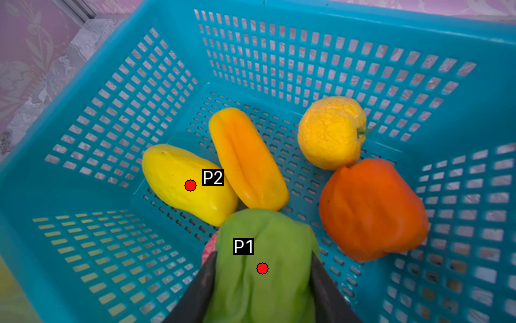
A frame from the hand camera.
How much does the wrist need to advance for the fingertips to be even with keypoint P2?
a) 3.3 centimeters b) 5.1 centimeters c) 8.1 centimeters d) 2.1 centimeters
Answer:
c)
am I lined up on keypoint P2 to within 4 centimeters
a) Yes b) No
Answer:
b)
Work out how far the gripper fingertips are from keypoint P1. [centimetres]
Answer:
2.1 centimeters
